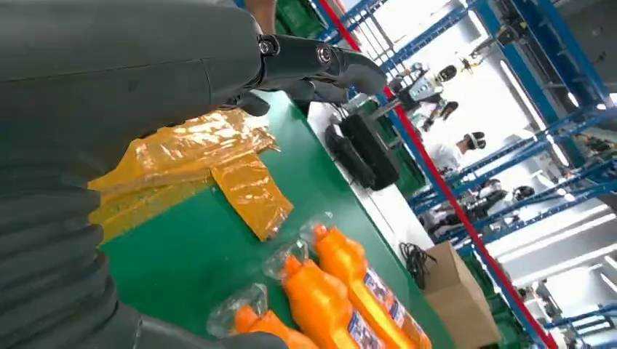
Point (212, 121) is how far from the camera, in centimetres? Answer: 48.9 centimetres
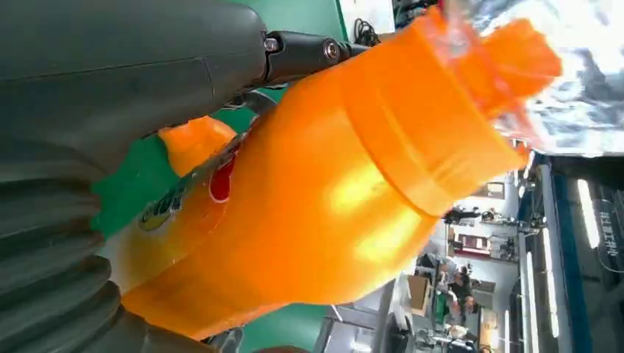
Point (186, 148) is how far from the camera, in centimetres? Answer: 32.3 centimetres
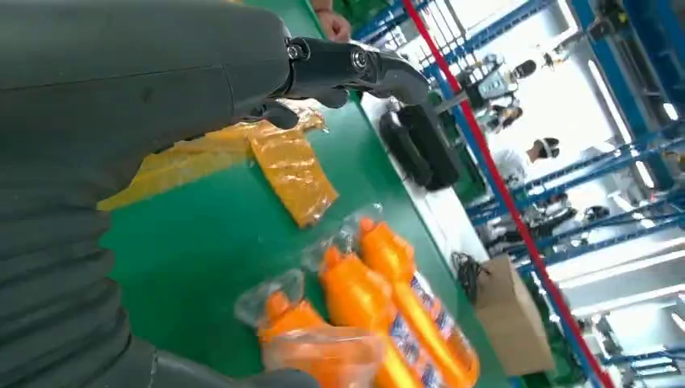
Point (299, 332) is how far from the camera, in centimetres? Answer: 28.2 centimetres
